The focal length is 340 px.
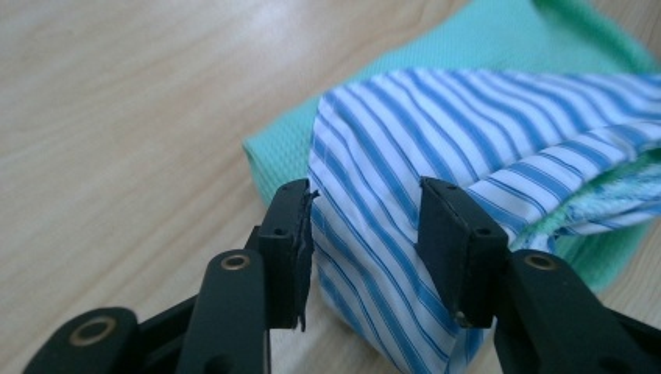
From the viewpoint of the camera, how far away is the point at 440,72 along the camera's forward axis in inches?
6.47

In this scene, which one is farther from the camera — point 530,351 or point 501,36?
point 501,36

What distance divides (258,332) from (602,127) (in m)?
0.143

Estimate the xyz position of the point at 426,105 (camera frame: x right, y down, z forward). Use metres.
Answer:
(0.041, -0.036, 0.146)

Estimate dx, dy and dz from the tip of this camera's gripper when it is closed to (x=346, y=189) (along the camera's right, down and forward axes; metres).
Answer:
(-0.004, -0.007, 0.004)

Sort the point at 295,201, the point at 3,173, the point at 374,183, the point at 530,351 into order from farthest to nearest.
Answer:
1. the point at 3,173
2. the point at 374,183
3. the point at 295,201
4. the point at 530,351

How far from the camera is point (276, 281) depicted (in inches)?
2.91

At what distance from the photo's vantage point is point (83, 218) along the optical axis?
0.150m

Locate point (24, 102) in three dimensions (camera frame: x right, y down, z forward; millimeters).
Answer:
(-168, -47, 184)

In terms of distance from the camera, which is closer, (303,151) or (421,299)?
(421,299)

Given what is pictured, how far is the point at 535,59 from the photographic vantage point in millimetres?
175

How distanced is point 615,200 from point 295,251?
9.9 cm

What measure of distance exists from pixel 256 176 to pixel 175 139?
0.188ft

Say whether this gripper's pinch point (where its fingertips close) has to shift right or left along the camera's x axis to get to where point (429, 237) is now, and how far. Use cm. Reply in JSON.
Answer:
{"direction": "right", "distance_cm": 1.7}

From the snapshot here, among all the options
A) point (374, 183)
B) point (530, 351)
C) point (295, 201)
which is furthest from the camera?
point (374, 183)

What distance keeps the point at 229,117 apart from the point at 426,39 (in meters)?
0.112

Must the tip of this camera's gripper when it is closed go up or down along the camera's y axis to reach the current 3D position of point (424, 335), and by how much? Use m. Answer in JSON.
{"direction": "down", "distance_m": 0.031}

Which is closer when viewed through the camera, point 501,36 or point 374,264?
point 374,264

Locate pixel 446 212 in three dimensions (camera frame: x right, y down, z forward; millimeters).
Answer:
(28, 6, 81)

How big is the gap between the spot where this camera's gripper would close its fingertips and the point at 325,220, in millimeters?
12

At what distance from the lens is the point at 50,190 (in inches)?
6.20

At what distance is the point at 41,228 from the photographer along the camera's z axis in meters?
0.149

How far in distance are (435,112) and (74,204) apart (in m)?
0.166

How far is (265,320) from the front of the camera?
5.8 cm

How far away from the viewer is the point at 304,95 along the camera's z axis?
17.4 cm

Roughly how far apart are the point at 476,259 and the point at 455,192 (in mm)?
22

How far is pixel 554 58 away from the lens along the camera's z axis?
6.93 inches
